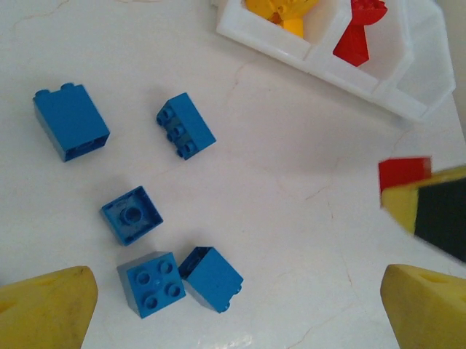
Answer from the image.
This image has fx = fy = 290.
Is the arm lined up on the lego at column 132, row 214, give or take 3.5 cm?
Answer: No.
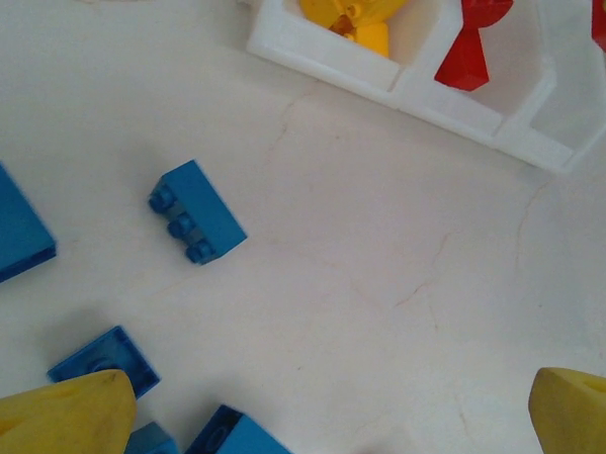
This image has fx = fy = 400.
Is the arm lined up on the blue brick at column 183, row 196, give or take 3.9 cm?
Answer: No.
